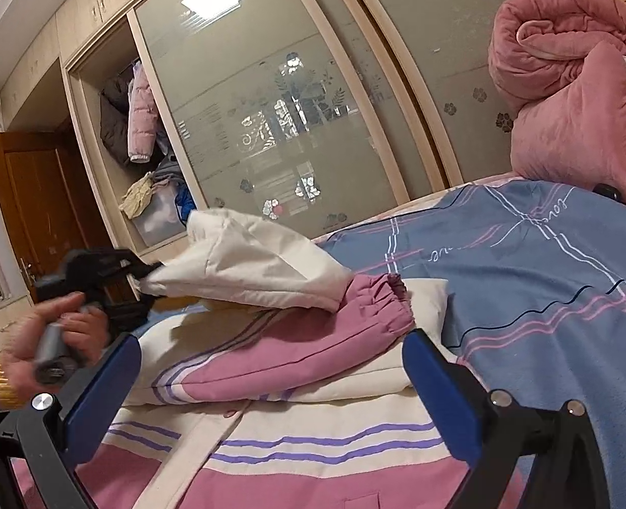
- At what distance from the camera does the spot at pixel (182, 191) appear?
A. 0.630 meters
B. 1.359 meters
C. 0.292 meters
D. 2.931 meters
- B
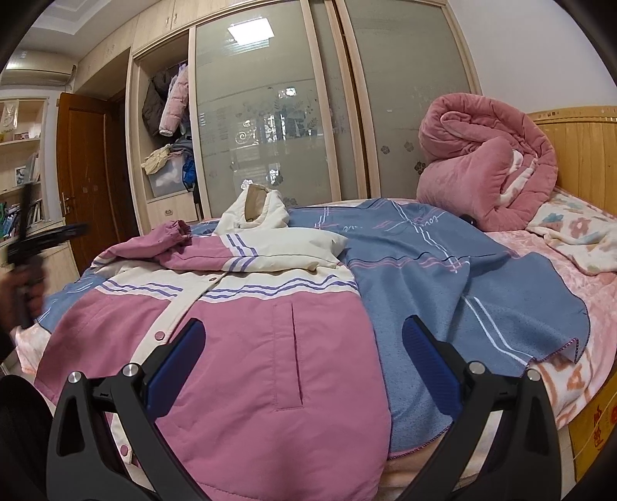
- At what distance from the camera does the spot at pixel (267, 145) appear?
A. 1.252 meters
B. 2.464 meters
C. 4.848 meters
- A
